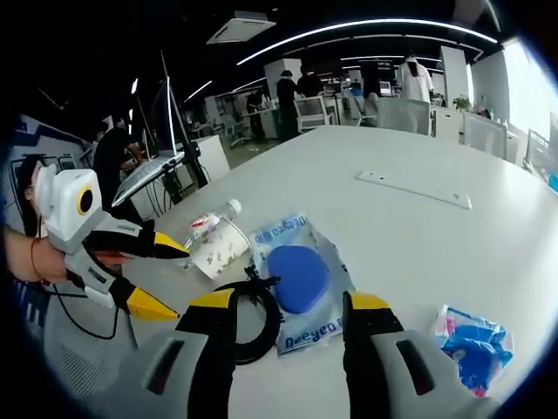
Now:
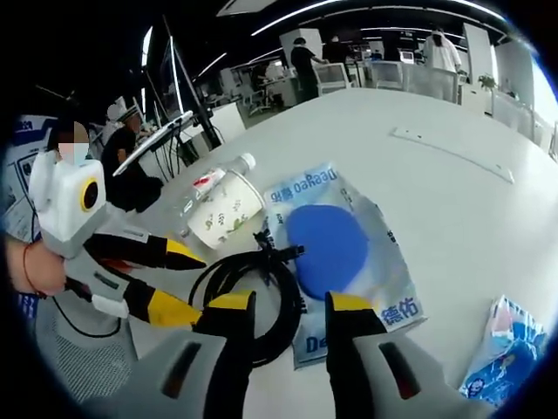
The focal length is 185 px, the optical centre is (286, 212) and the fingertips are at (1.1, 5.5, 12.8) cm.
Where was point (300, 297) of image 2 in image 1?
[280, 312]
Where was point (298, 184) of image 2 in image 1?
[276, 229]
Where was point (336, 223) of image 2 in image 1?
[304, 259]
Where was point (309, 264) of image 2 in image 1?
[284, 289]
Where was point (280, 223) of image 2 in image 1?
[263, 260]
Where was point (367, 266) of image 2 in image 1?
[326, 290]
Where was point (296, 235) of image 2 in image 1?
[274, 268]
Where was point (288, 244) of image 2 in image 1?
[269, 275]
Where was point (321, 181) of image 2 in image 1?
[293, 226]
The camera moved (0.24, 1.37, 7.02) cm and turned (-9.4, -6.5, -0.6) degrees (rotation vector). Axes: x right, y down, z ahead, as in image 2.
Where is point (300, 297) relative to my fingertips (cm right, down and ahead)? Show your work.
Match in image 1: (280, 312)
Lens distortion: too large to triangulate
Depth ≈ 14.3 cm
Right of the camera ≈ 1.2 cm
Down from the camera ≈ 7.2 cm
From the fingertips = (right, down, depth) − fingertips = (1.2, 7.2, 14.3) − (1.1, 5.5, 12.8) = (0.1, 1.7, 1.5) cm
Would the fingertips close on that exact spot? no
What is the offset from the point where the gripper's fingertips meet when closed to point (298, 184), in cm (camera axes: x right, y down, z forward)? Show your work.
Match in image 1: (276, 229)
Lens distortion: small
Corrected for the turn = (276, 229) rotated by (9.4, 6.5, 0.6) degrees = (297, 199)
Parallax in y = 199 − 184 = 15 px
Pixels from centre = 199 − 212 = -13 px
Depth = (focal length × move down − pixels from centre × move ahead) ÷ parallax = (185 × 1.37 − (-13) × 7.02) ÷ 15 = (253.45 − (-91.26)) ÷ 15 = 344.71 ÷ 15 = 23.0 cm
Right of the camera = (x − centre x) × depth ÷ focal length = (298 − 286) × 23.0 ÷ 185 = 1.5 cm
Down from the camera = (y − centre y) × depth ÷ focal length = (184 − 212) × 23.0 ÷ 185 = -3.5 cm
From the fingertips = (right, down, depth) − fingertips = (1.5, -3.5, 23.0) − (1.1, 5.5, 12.8) = (0.4, -9.0, 10.2) cm
Would the fingertips close on that exact spot? no
